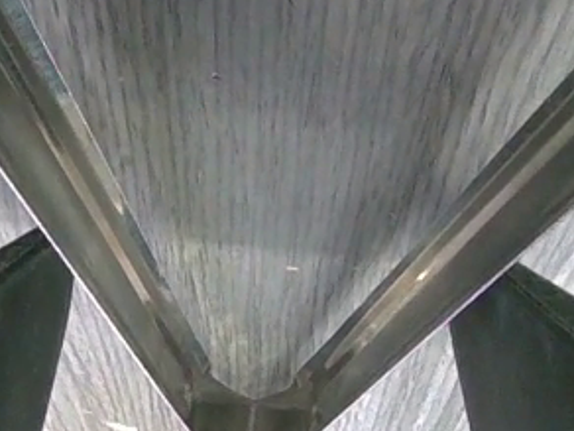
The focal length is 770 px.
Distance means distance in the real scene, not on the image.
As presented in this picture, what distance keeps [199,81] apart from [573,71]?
5.6cm

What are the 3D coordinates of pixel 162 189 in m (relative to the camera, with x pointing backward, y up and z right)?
(-0.145, 0.005, -0.024)

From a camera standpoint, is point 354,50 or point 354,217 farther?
point 354,217

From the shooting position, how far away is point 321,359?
179mm

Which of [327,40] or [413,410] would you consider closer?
[327,40]

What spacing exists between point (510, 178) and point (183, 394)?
10.4cm

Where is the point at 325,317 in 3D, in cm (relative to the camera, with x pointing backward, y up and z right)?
(-17.7, -2.3, 0.9)

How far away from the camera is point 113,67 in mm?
121

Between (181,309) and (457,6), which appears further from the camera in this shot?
(181,309)

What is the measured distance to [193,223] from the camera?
0.153m

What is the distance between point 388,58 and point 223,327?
3.60 inches

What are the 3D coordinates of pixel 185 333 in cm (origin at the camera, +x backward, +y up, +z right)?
(-17.7, -2.7, -2.3)

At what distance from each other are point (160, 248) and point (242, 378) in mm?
60

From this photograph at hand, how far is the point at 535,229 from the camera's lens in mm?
112

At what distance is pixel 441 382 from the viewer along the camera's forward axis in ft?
0.649

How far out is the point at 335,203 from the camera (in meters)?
0.144

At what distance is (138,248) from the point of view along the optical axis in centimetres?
15.0

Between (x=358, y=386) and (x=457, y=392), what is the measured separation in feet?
0.156

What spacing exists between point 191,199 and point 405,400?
9.3cm

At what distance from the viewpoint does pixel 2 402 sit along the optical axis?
11.0 cm

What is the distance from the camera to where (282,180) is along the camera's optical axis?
13.9 cm

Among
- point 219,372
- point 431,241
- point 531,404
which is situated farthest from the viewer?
point 219,372

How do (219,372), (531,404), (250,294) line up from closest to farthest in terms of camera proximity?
(531,404)
(250,294)
(219,372)
